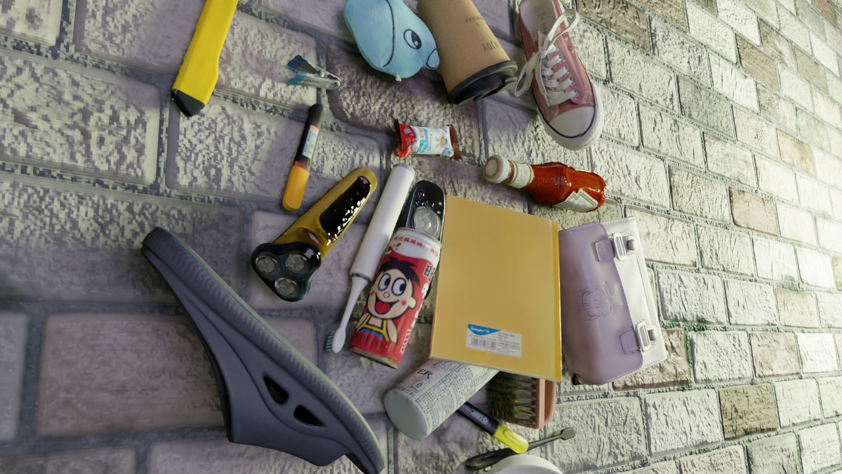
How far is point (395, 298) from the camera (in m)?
0.576
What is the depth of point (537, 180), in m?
0.779
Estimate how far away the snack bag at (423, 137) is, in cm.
70.3
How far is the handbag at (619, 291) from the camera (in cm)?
78.4
